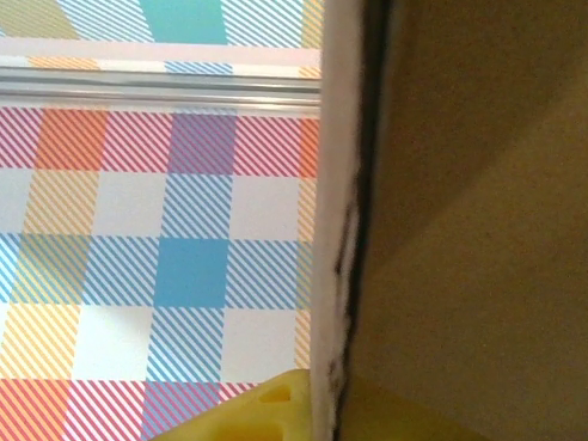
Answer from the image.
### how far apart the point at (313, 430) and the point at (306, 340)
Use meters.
0.518 meters

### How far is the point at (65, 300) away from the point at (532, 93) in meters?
0.583 meters

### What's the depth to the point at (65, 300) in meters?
0.577 meters

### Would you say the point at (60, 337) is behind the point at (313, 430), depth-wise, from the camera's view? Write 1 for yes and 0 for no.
1

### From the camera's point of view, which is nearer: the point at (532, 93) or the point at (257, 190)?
The point at (532, 93)

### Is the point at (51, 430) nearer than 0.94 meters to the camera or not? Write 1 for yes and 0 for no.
1

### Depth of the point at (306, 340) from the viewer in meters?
0.573 meters

